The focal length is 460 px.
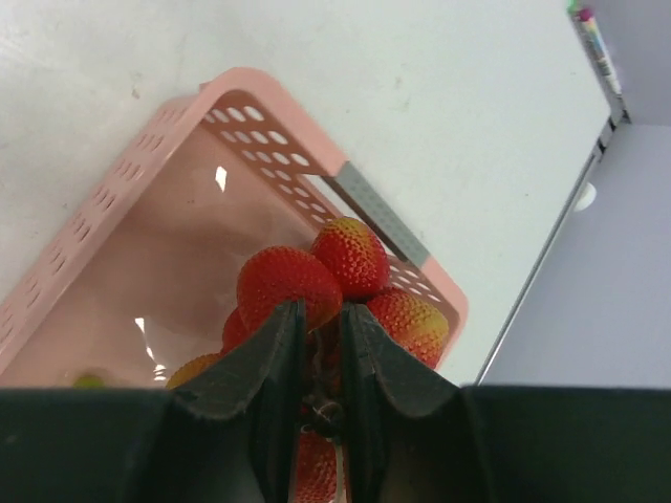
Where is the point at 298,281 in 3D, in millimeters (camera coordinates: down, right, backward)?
(11, -14, -166)

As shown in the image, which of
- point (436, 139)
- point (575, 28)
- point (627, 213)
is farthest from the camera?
point (627, 213)

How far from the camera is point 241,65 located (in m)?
0.24

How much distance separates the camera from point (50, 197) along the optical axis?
8.19 inches

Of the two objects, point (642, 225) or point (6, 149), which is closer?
point (6, 149)

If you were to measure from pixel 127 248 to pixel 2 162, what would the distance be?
0.214 feet

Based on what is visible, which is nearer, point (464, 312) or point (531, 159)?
point (464, 312)

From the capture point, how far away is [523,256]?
468mm

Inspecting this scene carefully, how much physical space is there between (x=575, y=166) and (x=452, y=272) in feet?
0.66

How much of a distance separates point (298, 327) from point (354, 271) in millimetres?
72

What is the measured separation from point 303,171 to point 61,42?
11.9 centimetres

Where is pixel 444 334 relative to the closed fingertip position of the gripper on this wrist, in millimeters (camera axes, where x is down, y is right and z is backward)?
(14, 47, -28)

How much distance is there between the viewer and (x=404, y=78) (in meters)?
0.31

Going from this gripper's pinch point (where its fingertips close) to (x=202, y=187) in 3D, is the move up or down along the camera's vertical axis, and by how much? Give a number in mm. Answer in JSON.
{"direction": "up", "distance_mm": 53}

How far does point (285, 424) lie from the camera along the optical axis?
8.3 cm

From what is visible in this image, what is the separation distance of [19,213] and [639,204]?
573 millimetres

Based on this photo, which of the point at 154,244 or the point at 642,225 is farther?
the point at 642,225

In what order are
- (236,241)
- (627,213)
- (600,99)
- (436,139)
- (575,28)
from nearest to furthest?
(236,241), (436,139), (575,28), (600,99), (627,213)

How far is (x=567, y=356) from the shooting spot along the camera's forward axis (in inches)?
19.42

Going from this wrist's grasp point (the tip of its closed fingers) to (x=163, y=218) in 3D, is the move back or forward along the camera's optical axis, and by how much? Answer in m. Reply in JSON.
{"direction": "forward", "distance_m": 0.089}

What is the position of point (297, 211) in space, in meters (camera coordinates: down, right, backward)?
(-0.025, -0.024, -0.283)

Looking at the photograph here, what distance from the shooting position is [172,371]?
267mm

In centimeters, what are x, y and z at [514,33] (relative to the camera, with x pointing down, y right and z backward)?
(-17.8, 14.6, -37.0)

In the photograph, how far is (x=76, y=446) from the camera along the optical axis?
30 mm

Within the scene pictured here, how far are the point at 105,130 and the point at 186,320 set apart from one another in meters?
0.11

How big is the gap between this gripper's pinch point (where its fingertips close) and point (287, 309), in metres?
0.02

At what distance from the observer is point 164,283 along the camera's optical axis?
0.817 ft
